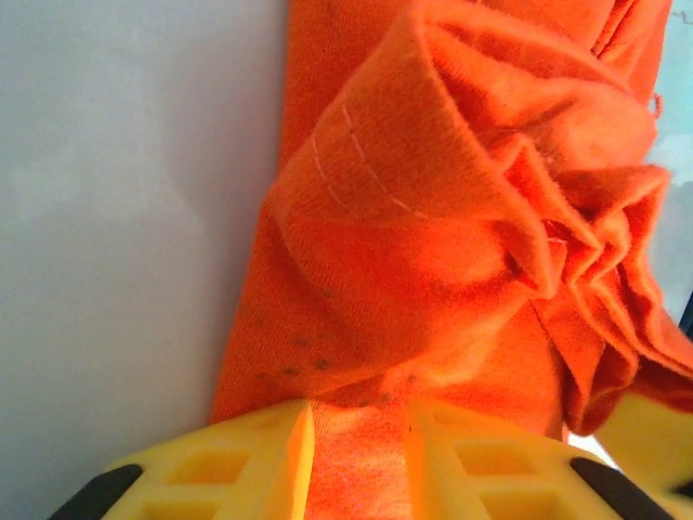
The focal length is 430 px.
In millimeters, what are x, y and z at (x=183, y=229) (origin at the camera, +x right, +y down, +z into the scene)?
(-25, -5, 66)

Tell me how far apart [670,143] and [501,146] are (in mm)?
206

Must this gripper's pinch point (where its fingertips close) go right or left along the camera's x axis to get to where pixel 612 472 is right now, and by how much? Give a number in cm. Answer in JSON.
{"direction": "right", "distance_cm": 3.7}

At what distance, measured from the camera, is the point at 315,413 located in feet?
0.286

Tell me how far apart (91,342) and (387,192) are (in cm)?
5.0

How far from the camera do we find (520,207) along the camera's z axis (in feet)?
0.252

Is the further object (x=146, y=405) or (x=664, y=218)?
(x=664, y=218)

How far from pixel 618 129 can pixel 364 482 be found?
0.104 metres

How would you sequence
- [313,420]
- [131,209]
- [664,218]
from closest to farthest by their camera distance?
[131,209], [313,420], [664,218]

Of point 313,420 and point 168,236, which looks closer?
point 168,236

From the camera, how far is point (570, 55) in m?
0.090

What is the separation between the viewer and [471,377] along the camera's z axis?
0.111 m

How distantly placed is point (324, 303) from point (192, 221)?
2.7 cm

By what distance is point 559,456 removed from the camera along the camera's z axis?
0.211 ft

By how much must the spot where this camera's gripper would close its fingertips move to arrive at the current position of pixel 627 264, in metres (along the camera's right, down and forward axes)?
(0.070, -0.033, 0.015)

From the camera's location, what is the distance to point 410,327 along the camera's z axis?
83 millimetres

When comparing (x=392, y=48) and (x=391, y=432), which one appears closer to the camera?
(x=392, y=48)

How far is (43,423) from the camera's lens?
0.061 meters

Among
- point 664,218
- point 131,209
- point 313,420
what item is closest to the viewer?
point 131,209

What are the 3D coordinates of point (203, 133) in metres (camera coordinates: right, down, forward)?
(-0.022, -0.019, 0.063)

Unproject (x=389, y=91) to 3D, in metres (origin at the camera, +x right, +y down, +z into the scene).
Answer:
(0.006, -0.026, 0.065)

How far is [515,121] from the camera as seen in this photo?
0.280ft

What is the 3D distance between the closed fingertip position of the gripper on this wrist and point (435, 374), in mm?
22

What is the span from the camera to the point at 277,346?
77mm

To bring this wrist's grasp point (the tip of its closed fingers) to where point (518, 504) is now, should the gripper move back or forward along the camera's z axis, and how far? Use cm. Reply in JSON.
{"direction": "back", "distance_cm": 3.4}

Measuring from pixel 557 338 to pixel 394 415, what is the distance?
0.188 ft
